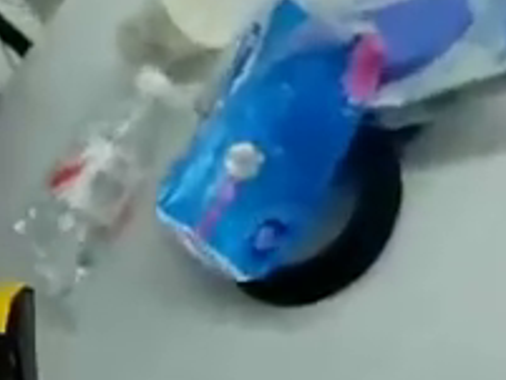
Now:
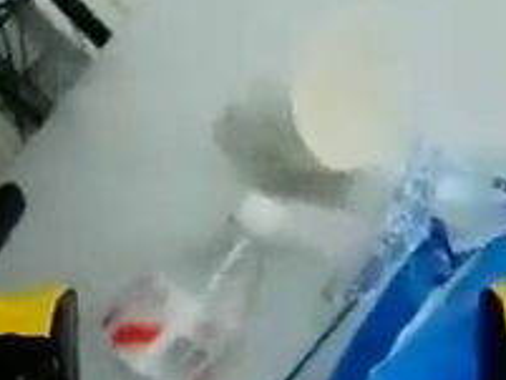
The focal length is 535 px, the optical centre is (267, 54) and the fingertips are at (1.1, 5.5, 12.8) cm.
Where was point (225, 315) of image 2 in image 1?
[134, 158]
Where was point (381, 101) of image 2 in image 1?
out of view
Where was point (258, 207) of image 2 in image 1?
[150, 77]
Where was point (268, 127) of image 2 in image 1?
[149, 23]
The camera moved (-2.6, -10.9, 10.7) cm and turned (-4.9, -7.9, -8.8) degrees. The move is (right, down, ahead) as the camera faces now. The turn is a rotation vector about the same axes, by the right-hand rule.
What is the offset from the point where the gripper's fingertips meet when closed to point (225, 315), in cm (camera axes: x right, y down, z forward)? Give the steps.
Same point in image 1: (134, 158)
Lens distortion: too large to triangulate
Depth by eye ≈ 26.3 cm
Right of the camera ≈ -2.3 cm
Down from the camera ≈ 14.1 cm
From the fingertips = (right, down, depth) - fingertips = (-2.3, 14.1, 26.3) - (1.1, 5.5, 12.8) = (-3.4, 8.6, 13.5) cm
If I closed now, would that point be between the fingertips? no
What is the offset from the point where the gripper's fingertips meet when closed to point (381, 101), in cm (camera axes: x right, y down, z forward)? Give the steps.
Same point in image 1: out of view, so can't triangulate
Depth by eye ≈ 31.5 cm
Right of the camera = (x - centre x) · depth / focal length = (381 - 267) · 31.5 / 535 = 6.7 cm
Down from the camera = (y - centre y) · depth / focal length = (101 - 54) · 31.5 / 535 = 2.8 cm
From the fingertips = (right, down, depth) - fingertips = (6.7, 2.8, 31.5) - (1.1, 5.5, 12.8) = (5.6, -2.7, 18.7) cm
If I closed now, would that point be between the fingertips? no
